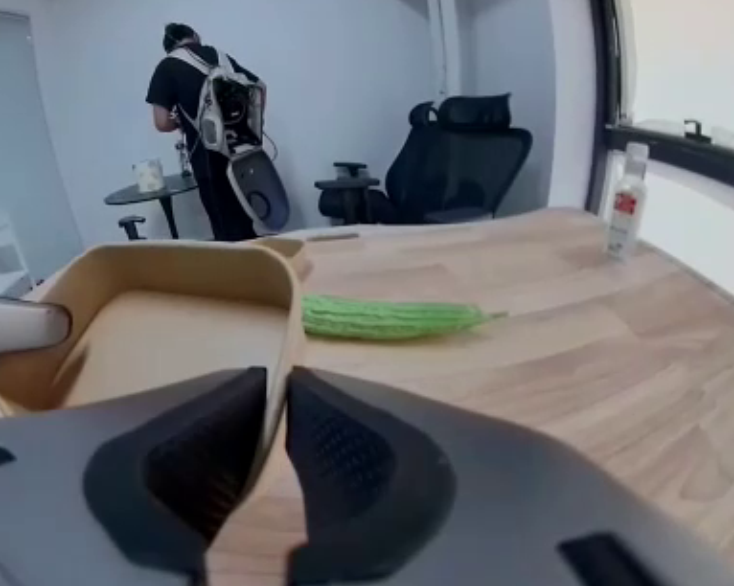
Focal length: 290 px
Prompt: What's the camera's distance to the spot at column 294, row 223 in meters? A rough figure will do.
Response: Looking through the camera, the spot at column 294, row 223 is about 2.1 m away.

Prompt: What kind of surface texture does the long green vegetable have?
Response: Bumpy, with lengthwise ridges

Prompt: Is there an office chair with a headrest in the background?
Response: Yes, a black one.

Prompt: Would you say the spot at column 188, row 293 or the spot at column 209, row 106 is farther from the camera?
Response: In terms of distance to the camera, between the spot at column 188, row 293 and the spot at column 209, row 106 the larger belongs to the spot at column 209, row 106.

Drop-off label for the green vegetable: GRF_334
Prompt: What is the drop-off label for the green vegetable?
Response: The drop-off label for the green vegetable is GRF_334.

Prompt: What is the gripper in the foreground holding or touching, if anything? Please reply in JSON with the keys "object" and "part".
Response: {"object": "tan open container", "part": "side wall"}

